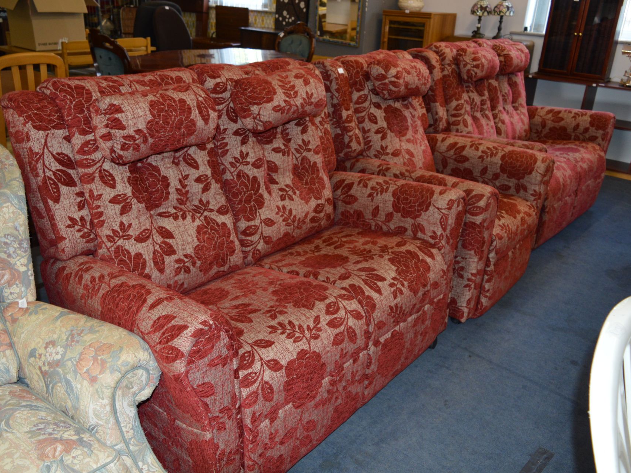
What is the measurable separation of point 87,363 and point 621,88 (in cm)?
421

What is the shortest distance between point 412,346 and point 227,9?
18.5 ft

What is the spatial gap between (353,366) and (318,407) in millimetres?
163

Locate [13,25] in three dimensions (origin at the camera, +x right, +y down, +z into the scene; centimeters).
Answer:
(-198, -139, 354)

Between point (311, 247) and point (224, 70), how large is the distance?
67 centimetres

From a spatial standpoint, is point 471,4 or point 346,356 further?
point 471,4

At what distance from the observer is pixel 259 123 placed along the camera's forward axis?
5.79 ft

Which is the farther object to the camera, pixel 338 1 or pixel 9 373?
pixel 338 1

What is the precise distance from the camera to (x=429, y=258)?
6.06 ft

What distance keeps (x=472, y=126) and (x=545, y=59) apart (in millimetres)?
2023

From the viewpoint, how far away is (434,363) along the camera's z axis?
6.59 feet

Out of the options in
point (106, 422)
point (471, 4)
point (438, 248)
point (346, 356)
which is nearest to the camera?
point (106, 422)

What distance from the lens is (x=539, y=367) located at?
2.02 m

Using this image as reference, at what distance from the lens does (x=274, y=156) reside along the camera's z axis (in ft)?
6.26

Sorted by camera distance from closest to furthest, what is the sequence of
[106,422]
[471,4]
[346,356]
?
[106,422], [346,356], [471,4]

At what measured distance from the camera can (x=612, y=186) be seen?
4.01 meters

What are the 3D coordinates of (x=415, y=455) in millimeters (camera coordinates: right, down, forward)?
(294, 647, 1592)

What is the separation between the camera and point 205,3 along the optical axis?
6651mm

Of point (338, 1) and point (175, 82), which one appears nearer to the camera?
point (175, 82)

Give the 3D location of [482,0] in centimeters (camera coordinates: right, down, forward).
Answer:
(141, -199, 455)

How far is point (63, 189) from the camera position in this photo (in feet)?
4.61

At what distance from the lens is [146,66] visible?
3114 millimetres

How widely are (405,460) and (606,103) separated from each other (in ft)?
12.8
